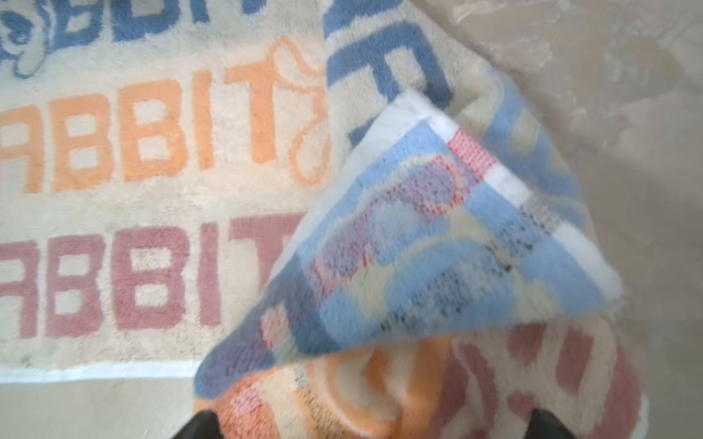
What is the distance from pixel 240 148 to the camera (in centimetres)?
17.8

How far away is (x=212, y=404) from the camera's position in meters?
0.113

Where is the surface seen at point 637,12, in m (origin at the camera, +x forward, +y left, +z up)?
(0.145, -0.109, 0.074)

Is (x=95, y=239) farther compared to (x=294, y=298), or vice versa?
(x=95, y=239)

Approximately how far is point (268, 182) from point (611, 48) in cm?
14.4

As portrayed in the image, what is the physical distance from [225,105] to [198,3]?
49 mm

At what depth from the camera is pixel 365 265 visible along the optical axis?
11.4 centimetres

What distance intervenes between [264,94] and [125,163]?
7.3 centimetres

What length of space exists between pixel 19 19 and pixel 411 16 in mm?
200

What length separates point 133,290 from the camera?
0.604 feet

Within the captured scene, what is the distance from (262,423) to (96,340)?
0.119 metres

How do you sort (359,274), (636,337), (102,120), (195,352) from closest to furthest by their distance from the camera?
1. (359,274)
2. (636,337)
3. (195,352)
4. (102,120)

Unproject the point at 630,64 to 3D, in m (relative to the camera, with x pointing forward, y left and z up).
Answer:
(0.144, -0.105, 0.055)

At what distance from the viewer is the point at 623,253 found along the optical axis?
13.8 centimetres

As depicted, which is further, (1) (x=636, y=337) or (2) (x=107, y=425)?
(2) (x=107, y=425)

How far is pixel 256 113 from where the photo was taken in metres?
0.178

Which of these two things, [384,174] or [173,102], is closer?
[384,174]

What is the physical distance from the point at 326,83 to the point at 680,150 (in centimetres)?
13.7

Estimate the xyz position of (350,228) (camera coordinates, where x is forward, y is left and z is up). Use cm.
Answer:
(12.3, 0.0, -0.2)

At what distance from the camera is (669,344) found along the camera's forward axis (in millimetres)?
132

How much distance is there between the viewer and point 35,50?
21.0 cm

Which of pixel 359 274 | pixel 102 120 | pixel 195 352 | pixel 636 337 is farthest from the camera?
pixel 102 120

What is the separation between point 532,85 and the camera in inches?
5.97
